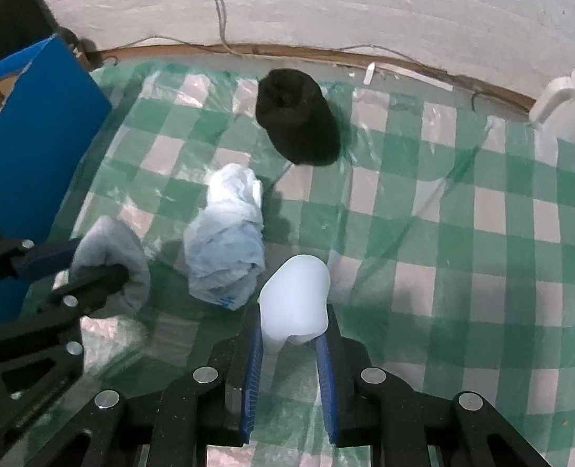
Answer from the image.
**How much greater is the camera distance to point (421, 147) than to point (406, 344), in millimeters?**
The extra depth of point (421, 147) over point (406, 344) is 37 millimeters.

**Would point (171, 295) be more than 110 millimeters from the camera in this shot? (Y/N)**
Y

**Which lies at a shorter distance from the camera: point (278, 394) or point (341, 397)?**
Depth-wise, of point (278, 394) and point (341, 397), the nearer is point (341, 397).

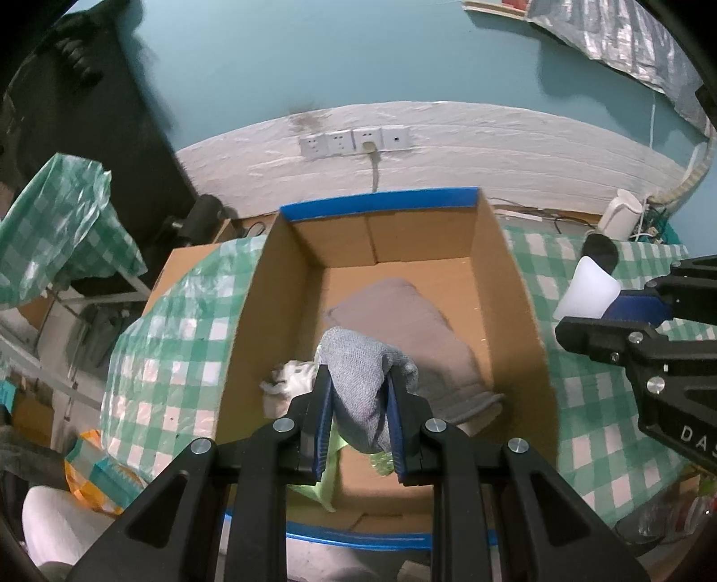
**How much greater is the camera distance to point (149, 210) than to point (591, 311), in millimeters?**
The extra depth of point (149, 210) over point (591, 311) is 603 millimeters.

**Would point (170, 433) be more than 650 millimeters from the camera in this shot? (Y/N)**
N

**Which lies at a shorter distance from the camera: point (244, 122) or point (256, 305)?**
Depth-wise, of point (244, 122) and point (256, 305), the nearer is point (256, 305).

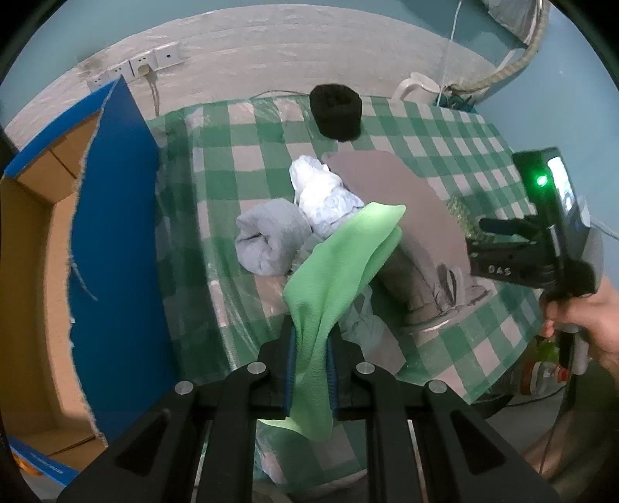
**Would point (118, 321) be more than 200 millimeters from the camera in this shot? (Y/N)**
N

**Which lies at a shorter distance from the camera: point (447, 204) or point (158, 240)?**
Depth-wise, of point (447, 204) and point (158, 240), the nearer is point (158, 240).

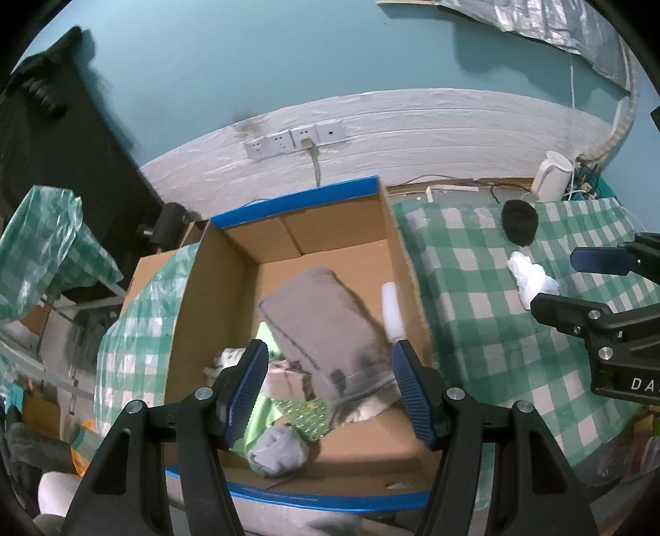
**Would point (208, 249) be more than 700 millimeters from the camera in this shot? (Y/N)**
N

**Which lies at a shorter distance from the camera: point (522, 275) or point (410, 180)?**
Depth-wise, of point (522, 275) and point (410, 180), the nearer is point (522, 275).

